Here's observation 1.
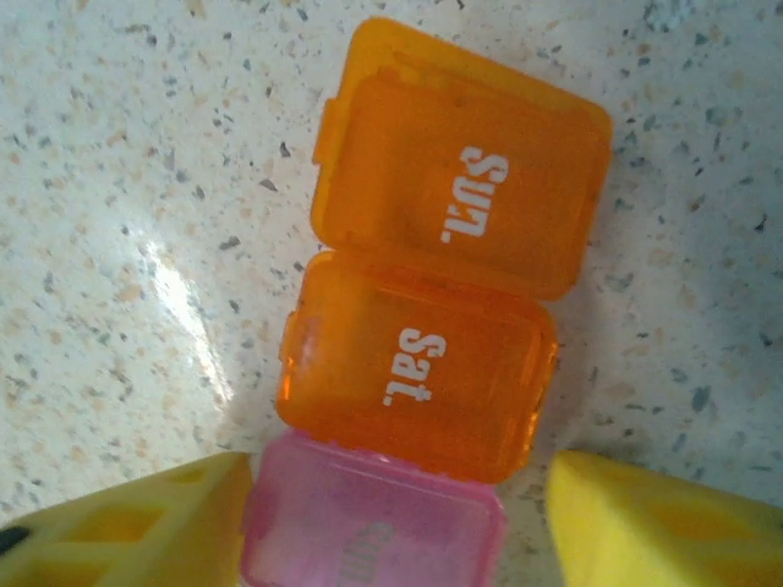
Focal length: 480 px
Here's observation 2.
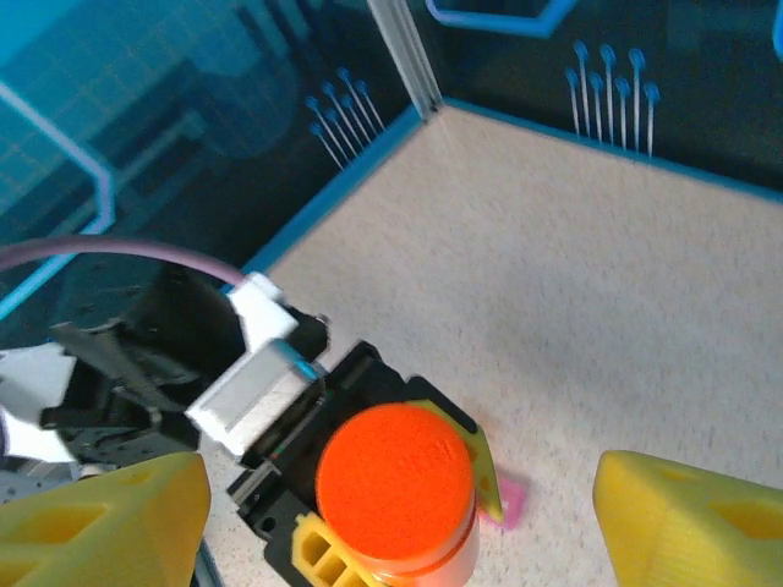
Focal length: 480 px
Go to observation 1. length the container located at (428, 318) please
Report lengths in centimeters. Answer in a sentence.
It's about 3.9 centimetres long.

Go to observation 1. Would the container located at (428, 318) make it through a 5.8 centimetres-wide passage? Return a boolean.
true

